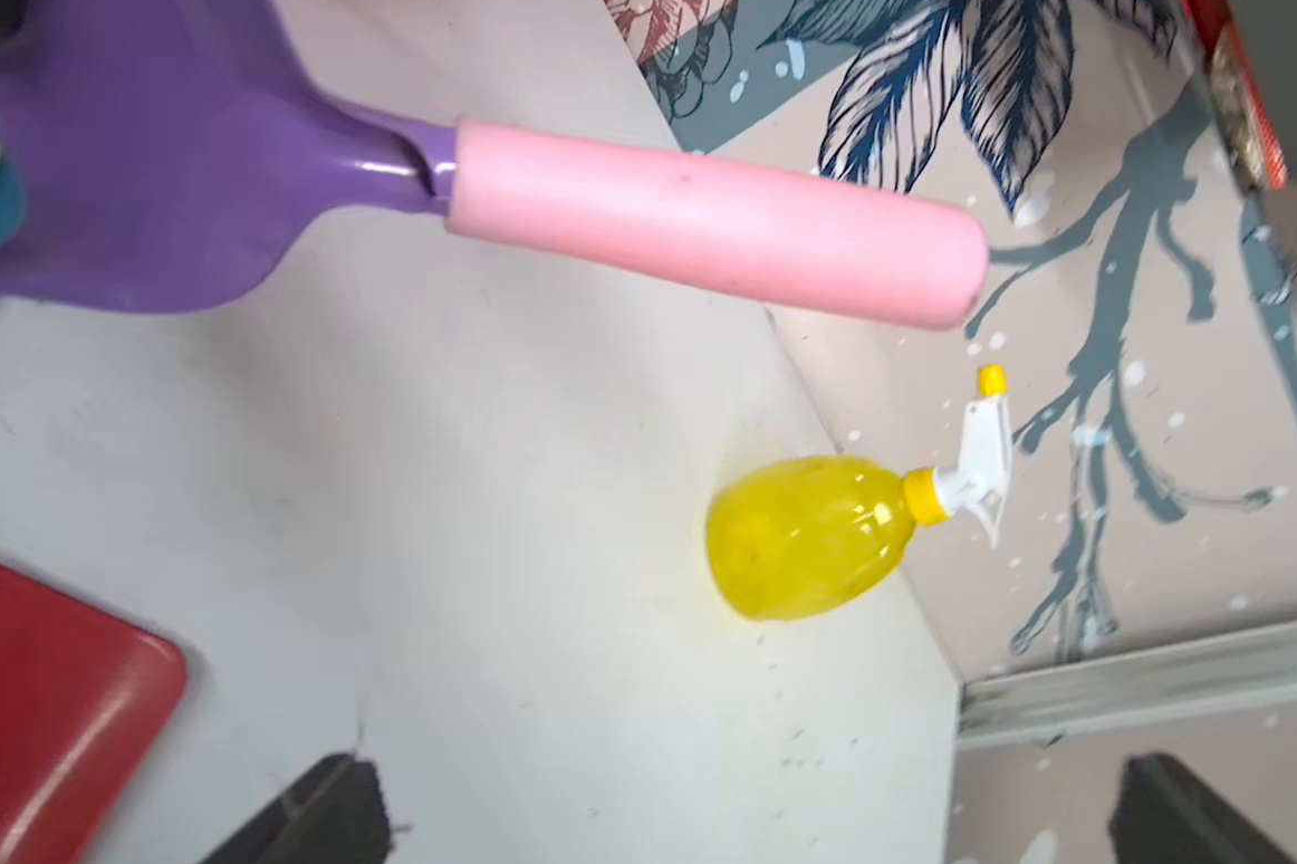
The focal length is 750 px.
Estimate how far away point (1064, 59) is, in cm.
56.3
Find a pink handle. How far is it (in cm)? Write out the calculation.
Pixel: (781, 237)
Edges: (455, 174), (984, 275)
Size in the image = sqrt((984 - 455)^2 + (275 - 174)^2) = 539 px
True size: about 9.3 cm
Distance = focal length * true size / size in the image = 750 * 9.3 / 539 = 12.9 cm
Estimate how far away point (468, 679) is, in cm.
30.1
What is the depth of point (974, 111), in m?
0.60
